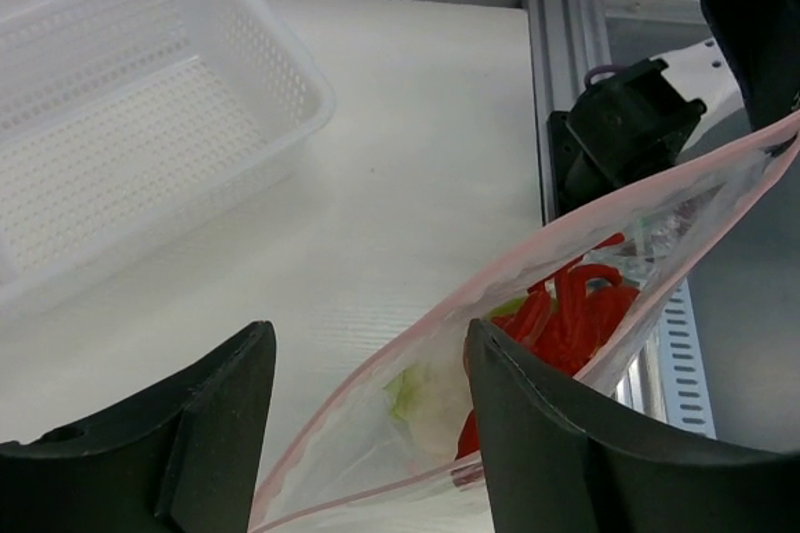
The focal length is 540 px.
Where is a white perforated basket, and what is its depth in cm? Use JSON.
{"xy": [97, 120], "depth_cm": 54.8}
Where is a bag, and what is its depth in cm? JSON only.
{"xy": [581, 293], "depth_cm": 24.2}
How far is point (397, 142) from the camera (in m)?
0.552
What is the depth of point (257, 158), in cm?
41.5
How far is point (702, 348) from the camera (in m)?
0.469
